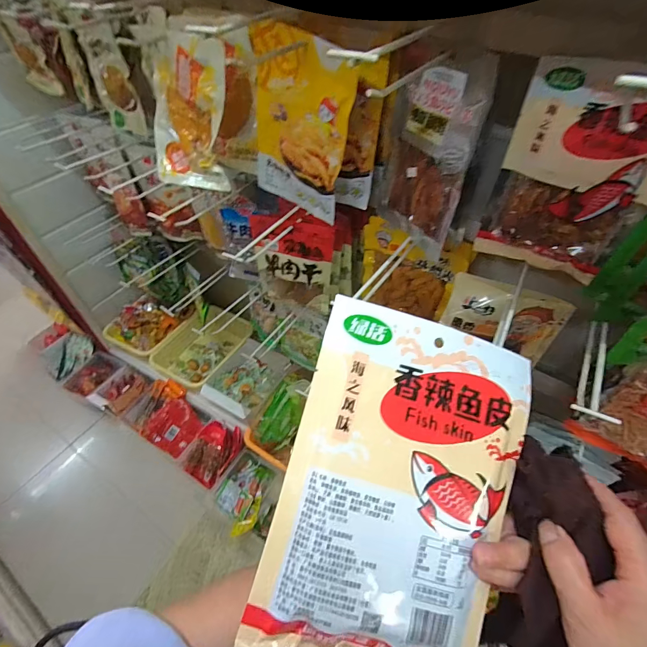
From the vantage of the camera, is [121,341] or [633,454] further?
[121,341]

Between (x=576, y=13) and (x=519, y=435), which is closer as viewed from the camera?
(x=519, y=435)

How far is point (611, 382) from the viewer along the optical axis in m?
0.569

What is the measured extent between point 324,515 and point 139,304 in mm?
1504

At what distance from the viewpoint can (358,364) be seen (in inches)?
10.53

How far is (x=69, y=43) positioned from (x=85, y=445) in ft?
4.507

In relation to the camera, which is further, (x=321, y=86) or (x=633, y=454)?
(x=633, y=454)

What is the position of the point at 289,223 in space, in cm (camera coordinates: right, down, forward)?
(-6.3, -18.5, 66.9)

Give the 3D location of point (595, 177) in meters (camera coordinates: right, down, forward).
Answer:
(0.313, -0.168, 0.415)

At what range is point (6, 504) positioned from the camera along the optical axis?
131.5 cm

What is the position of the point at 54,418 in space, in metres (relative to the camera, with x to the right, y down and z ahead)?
(-1.079, 0.380, 1.448)

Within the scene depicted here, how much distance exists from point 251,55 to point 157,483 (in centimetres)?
161.4

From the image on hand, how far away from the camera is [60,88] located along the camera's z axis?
37.72 inches

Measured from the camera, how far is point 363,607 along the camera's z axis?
23.3 cm

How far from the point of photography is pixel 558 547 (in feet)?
0.808

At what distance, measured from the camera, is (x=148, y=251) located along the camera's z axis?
1195 millimetres

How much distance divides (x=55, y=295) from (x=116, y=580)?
1121 millimetres

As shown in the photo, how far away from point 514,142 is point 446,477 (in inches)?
16.13

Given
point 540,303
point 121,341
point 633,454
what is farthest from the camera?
point 121,341

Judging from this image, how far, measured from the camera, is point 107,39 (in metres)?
0.666

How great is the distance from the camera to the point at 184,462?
4.149ft

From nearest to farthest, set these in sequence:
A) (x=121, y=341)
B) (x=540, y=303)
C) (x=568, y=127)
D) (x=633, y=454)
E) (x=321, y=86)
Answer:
(x=568, y=127) → (x=321, y=86) → (x=540, y=303) → (x=633, y=454) → (x=121, y=341)
